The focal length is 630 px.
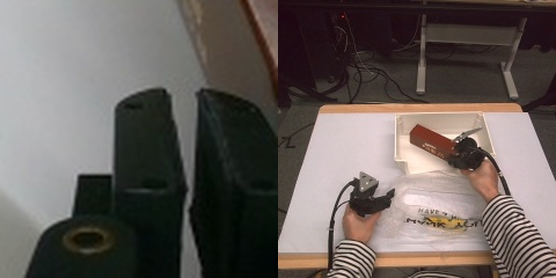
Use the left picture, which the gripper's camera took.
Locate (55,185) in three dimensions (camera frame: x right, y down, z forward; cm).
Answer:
(-1.9, 1.0, 14.1)

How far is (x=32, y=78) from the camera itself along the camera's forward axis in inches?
5.86

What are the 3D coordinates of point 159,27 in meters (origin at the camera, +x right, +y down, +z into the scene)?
(0.005, -0.027, 0.152)

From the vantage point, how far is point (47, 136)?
0.144 m

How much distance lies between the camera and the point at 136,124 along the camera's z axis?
0.090 m

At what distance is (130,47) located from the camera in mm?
150

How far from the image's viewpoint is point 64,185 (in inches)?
5.55

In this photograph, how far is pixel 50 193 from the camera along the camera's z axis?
0.140m

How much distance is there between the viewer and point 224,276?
0.257 feet

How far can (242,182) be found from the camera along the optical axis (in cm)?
7.5

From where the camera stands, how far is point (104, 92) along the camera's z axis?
0.147 m

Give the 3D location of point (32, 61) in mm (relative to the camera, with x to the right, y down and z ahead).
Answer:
(-26, -19, 150)
